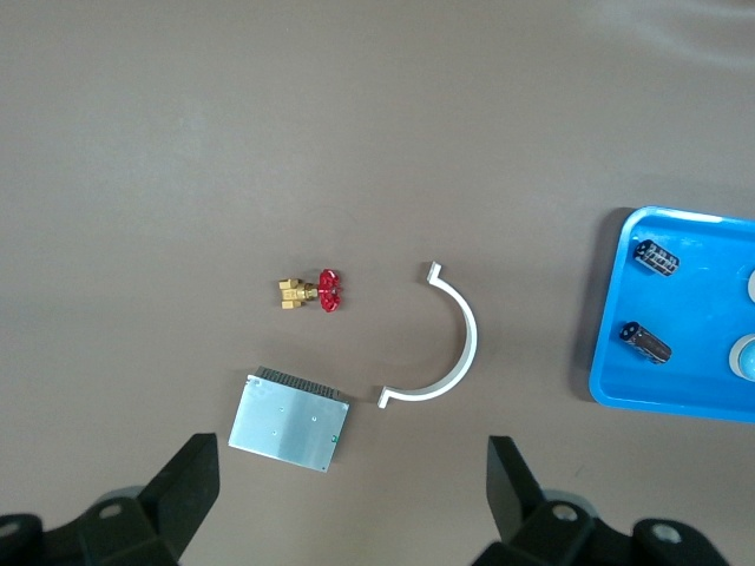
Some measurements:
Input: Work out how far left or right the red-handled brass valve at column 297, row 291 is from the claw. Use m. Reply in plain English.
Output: To be in line with the red-handled brass valve at column 297, row 291, the fingertips should slide 0.092 m left.
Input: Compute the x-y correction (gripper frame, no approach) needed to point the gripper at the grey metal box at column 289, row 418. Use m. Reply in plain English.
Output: The sideways and vertical offset from the gripper's axis to the grey metal box at column 289, row 418 is 0.104 m left and 0.134 m down.
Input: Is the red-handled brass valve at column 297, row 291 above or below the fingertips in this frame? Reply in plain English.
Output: In the frame, the red-handled brass valve at column 297, row 291 is above the fingertips.
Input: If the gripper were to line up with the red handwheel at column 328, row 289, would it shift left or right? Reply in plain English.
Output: With the gripper as reference, the red handwheel at column 328, row 289 sits to the left.
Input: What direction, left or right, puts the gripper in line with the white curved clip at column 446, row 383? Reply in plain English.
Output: From the hand's current position, the white curved clip at column 446, row 383 is to the right.
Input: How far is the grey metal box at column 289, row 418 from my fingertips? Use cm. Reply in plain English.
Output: The separation between the fingertips and the grey metal box at column 289, row 418 measures 42.7 cm.
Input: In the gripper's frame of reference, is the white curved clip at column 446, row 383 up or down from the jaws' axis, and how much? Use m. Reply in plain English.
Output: The up/down offset of the white curved clip at column 446, row 383 from the tool axis, in the tool frame, is 0.098 m down.
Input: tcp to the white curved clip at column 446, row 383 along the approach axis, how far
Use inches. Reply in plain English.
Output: For the fingertips to be even with the white curved clip at column 446, row 383, the arm must advance 16.5 in.
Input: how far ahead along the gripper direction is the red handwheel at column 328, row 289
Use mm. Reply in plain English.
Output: Moving straight along its axis, the tool tip reaches the level of the red handwheel at column 328, row 289 after 379 mm.
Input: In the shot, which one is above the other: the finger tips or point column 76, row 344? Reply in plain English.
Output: In the shot, point column 76, row 344 is above the finger tips.
